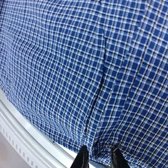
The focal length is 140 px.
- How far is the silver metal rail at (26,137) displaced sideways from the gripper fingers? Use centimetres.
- Left by 11.1 centimetres.
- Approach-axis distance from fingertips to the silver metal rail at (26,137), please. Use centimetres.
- 6.8 centimetres.
